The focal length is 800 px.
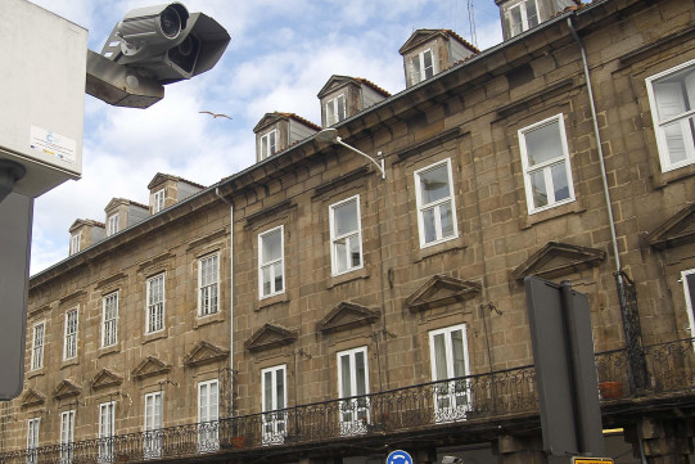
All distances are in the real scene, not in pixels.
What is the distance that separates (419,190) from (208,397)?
1101 centimetres

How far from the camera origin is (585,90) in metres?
20.4

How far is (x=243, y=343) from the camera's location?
89.1 ft

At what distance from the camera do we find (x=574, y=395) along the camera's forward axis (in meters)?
5.16

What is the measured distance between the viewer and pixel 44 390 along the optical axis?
1460 inches

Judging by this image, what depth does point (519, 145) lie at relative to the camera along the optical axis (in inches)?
842

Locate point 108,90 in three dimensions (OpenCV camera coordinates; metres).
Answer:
(-0.84, -0.50, 2.80)

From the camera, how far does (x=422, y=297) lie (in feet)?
73.1

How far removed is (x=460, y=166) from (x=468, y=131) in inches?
38.0

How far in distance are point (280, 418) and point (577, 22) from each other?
46.1 feet

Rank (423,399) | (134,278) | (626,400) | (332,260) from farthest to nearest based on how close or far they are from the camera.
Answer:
(134,278)
(332,260)
(423,399)
(626,400)

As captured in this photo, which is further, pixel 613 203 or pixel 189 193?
pixel 189 193

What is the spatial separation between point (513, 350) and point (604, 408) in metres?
3.41

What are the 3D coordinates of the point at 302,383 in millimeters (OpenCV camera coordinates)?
(-1411, 4751, 24905)

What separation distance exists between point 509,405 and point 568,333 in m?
14.8

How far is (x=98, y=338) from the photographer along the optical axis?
113 feet

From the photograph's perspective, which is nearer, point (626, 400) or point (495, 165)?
point (626, 400)

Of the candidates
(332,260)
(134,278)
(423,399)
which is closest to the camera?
(423,399)

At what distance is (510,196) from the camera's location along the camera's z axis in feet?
69.6

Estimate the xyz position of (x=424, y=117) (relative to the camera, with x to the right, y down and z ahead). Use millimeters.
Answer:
(2196, -3282, 23617)

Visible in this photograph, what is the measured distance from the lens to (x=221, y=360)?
2783cm

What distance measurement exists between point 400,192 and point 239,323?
782 centimetres

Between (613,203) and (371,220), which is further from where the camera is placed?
(371,220)
